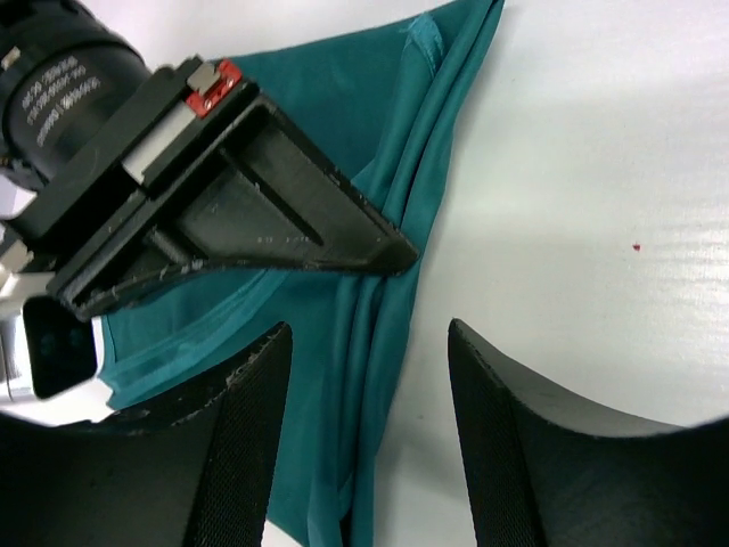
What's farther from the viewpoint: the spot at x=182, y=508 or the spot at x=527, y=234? the spot at x=527, y=234
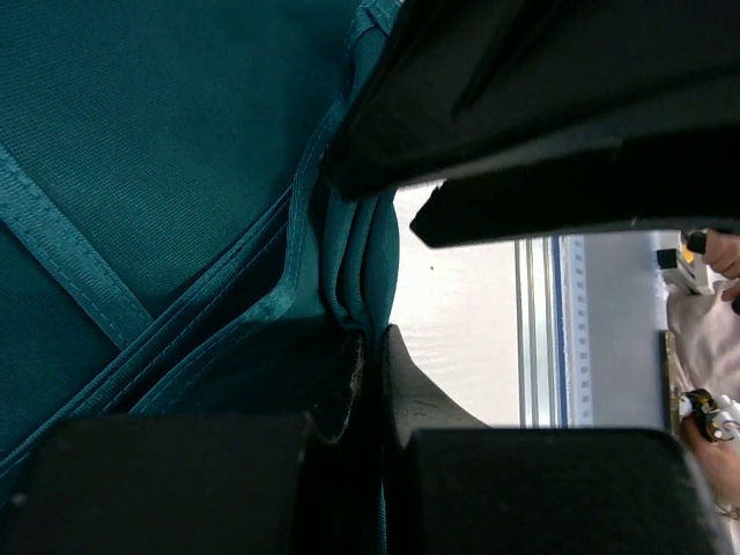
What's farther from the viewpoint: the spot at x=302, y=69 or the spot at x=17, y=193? the spot at x=302, y=69
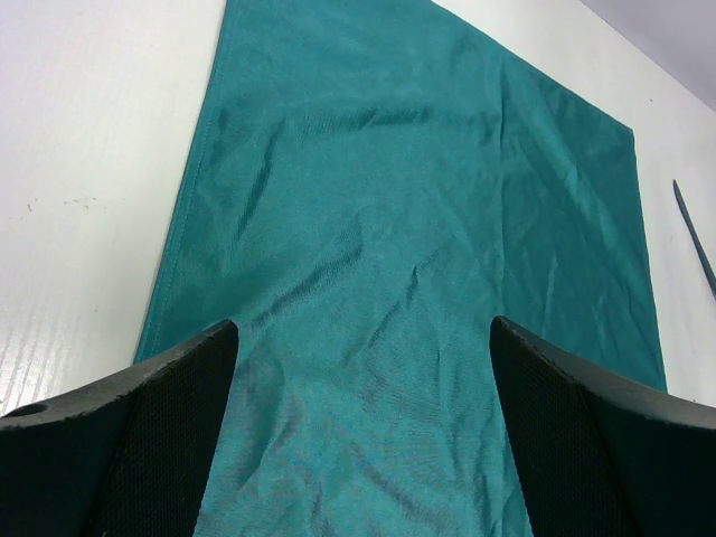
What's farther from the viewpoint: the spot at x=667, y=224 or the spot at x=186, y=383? the spot at x=667, y=224
